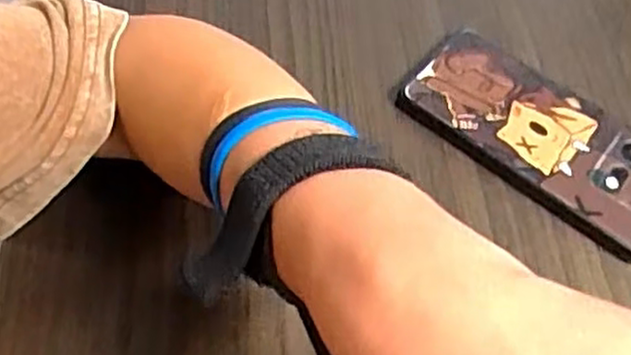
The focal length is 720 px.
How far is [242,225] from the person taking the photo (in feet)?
0.75

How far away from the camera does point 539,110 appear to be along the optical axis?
0.45 meters

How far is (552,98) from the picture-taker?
452 millimetres

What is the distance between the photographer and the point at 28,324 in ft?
1.16

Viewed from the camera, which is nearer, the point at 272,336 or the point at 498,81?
the point at 272,336

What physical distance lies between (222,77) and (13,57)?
8.7 cm

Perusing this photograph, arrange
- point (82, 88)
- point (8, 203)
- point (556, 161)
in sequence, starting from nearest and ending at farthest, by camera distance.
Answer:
1. point (82, 88)
2. point (8, 203)
3. point (556, 161)

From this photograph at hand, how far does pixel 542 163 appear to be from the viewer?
426 millimetres

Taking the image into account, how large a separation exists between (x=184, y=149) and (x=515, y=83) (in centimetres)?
24.8

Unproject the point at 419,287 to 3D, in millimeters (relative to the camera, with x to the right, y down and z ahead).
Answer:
(25, 27, 180)

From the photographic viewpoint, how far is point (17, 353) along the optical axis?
13.61 inches

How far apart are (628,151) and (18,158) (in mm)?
337

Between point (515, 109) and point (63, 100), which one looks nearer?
point (63, 100)

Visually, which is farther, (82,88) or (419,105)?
(419,105)

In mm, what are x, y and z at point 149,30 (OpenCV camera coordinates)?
(-78, -69, 334)

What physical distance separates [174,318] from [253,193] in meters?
0.15

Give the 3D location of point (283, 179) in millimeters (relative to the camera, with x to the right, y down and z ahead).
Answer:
(-10, 1, 228)

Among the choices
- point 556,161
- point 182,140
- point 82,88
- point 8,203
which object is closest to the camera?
point 182,140

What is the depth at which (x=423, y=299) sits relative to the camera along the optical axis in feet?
0.58

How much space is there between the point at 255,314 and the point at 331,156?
0.502ft

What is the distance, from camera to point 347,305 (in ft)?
0.61

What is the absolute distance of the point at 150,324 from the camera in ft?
1.18

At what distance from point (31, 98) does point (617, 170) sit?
322 millimetres
